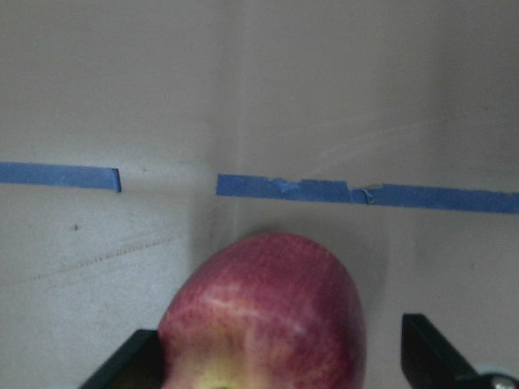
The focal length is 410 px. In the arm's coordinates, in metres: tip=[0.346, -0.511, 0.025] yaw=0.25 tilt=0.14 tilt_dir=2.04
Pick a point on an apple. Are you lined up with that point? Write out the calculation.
Apple: pixel (266, 316)
Going straight down, the gripper lands at: (274, 325)
Gap right in the image ≈ -0.003 m
Gap up in the image ≈ 0.010 m
Image right, in the arm's axes = (cos(yaw), sin(yaw)) = (cos(0.25), sin(0.25)) = (0.969, 0.247)
Image up, in the arm's axes = (-sin(yaw), cos(yaw)) = (-0.247, 0.969)
Move = gap right · image right + gap up · image up = -0.003 · (0.969, 0.247) + 0.010 · (-0.247, 0.969) = (-0.005, 0.009) m
Target = tip + move = (0.346, -0.511) + (-0.005, 0.009) = (0.341, -0.502) m
Length of the move = √((-0.005)² + 0.009²) = 0.010 m
Lined up (within 0.02 m)? 0.010 < 0.02, so yes
